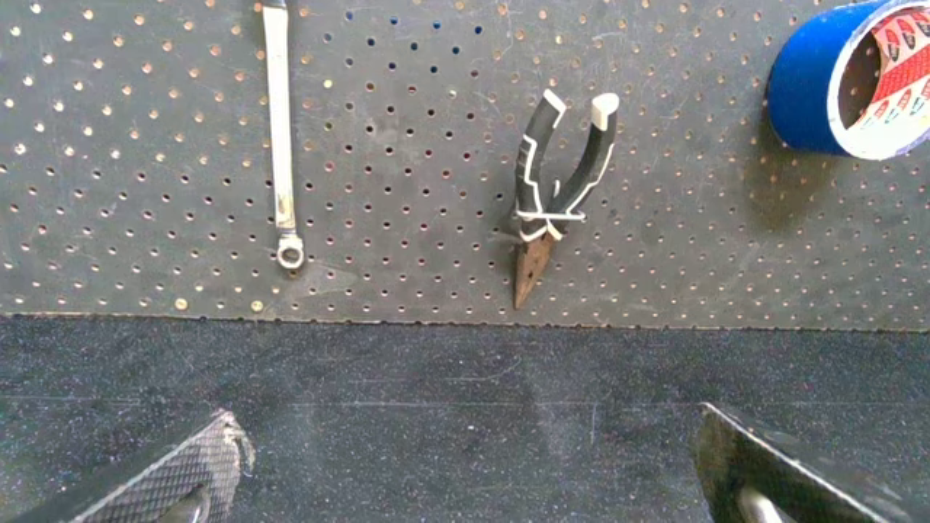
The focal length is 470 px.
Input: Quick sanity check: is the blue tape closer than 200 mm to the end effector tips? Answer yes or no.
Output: no
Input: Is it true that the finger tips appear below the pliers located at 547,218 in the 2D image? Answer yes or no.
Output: yes
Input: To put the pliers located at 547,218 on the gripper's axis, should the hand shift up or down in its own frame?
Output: down
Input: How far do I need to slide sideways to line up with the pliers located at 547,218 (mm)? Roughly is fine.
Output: right 46
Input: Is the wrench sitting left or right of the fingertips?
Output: left
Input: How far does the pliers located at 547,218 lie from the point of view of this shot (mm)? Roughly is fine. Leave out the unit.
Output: 310
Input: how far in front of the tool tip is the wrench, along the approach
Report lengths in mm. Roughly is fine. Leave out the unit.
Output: 231
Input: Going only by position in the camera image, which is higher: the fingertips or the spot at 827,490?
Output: the fingertips
